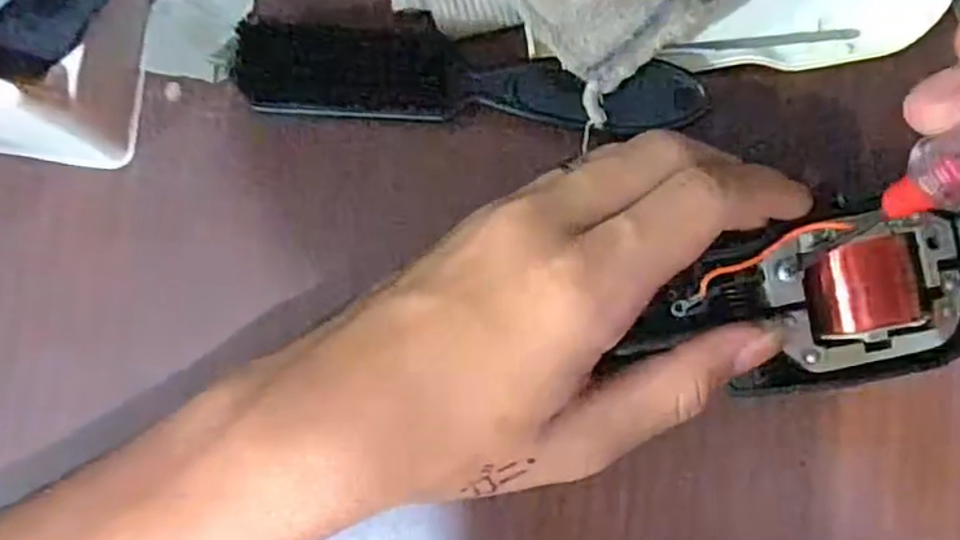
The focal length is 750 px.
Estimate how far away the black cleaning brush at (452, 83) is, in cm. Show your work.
Opposite edges: (230, 65), (704, 95)
Real size across the view ≈ 14.7 cm
Size in the image = sqrt((704 - 230)^2 + (95 - 65)^2) = 475 px
Depth = focal length * real size / size in the image = 750 * 14.7 / 475 = 23.2 cm
